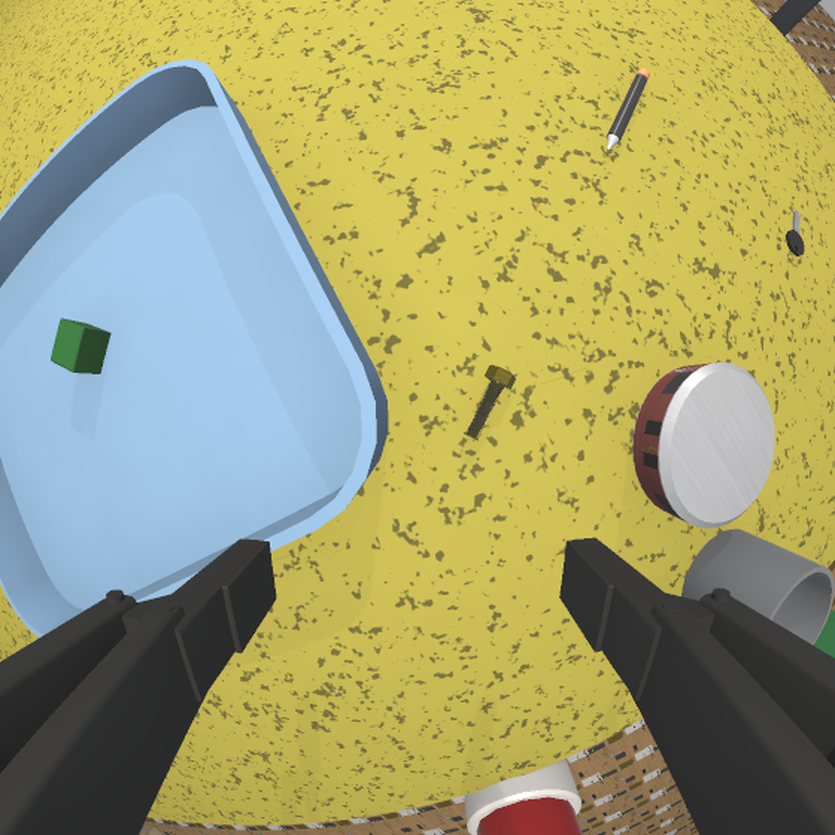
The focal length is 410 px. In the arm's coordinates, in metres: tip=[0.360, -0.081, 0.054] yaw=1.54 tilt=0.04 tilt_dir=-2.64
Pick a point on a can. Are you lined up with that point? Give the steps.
Can: at (704, 443)
Going straight down, the gripper lands at: (421, 509)
Offset right in the image ~ 0.136 m
Offset up in the image ~ 0.036 m
Image right, in the arm's axes = (cos(yaw), sin(yaw)) = (cos(1.54), sin(1.54)) = (0.031, 1.000)
Image up, in the arm's axes = (-sin(yaw), cos(yaw)) = (-1.000, 0.031)
Move = offset right * image right + offset up * image up = 0.136 * (0.031, 1.000) + 0.036 * (-1.000, 0.031) = (-0.032, 0.137) m
Target = tip + move = (0.360, -0.081) + (-0.032, 0.137) = (0.328, 0.056) m
Length of the move = sqrt((-0.032)**2 + 0.137**2) = 0.141 m
Lined up (within 0.02 m)? 0.141 >= 0.02, so no
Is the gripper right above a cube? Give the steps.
Cube: at (79, 346)
Going straight down, the gripper lands at: (421, 509)
Offset right in the image ~ -0.192 m
Offset up in the image ~ 0.087 m
Image right, in the arm's axes = (cos(yaw), sin(yaw)) = (cos(1.54), sin(1.54)) = (0.031, 1.000)
Image up, in the arm's axes = (-sin(yaw), cos(yaw)) = (-1.000, 0.031)
Move = offset right * image right + offset up * image up = -0.192 * (0.031, 1.000) + 0.087 * (-1.000, 0.031) = (-0.093, -0.189) m
Target = tip + move = (0.360, -0.081) + (-0.093, -0.189) = (0.267, -0.270) m
Length of the move = sqrt((-0.093)**2 + (-0.189)**2) = 0.211 m
Lined up (within 0.02 m)? 0.211 >= 0.02, so no
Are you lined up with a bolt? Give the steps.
Bolt: at (491, 397)
Going straight down, the gripper lands at: (421, 509)
Offset right in the image ~ 0.032 m
Offset up in the image ~ 0.056 m
Image right, in the arm's axes = (cos(yaw), sin(yaw)) = (cos(1.54), sin(1.54)) = (0.031, 1.000)
Image up, in the arm's axes = (-sin(yaw), cos(yaw)) = (-1.000, 0.031)
Move = offset right * image right + offset up * image up = 0.032 * (0.031, 1.000) + 0.056 * (-1.000, 0.031) = (-0.055, 0.034) m
Target = tip + move = (0.360, -0.081) + (-0.055, 0.034) = (0.305, -0.047) m
Length of the move = sqrt((-0.055)**2 + 0.034**2) = 0.065 m
Lined up (within 0.02 m)? 0.065 >= 0.02, so no
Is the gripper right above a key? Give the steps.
Key: at (795, 237)
Going straight down, the gripper lands at: (421, 509)
Offset right in the image ~ 0.272 m
Offset up in the image ~ 0.177 m
Image right, in the arm's axes = (cos(yaw), sin(yaw)) = (cos(1.54), sin(1.54)) = (0.031, 1.000)
Image up, in the arm's axes = (-sin(yaw), cos(yaw)) = (-1.000, 0.031)
Move = offset right * image right + offset up * image up = 0.272 * (0.031, 1.000) + 0.177 * (-1.000, 0.031) = (-0.169, 0.277) m
Target = tip + move = (0.360, -0.081) + (-0.169, 0.277) = (0.191, 0.196) m
Length of the move = sqrt((-0.169)**2 + 0.277**2) = 0.324 m
Lined up (within 0.02 m)? 0.324 >= 0.02, so no
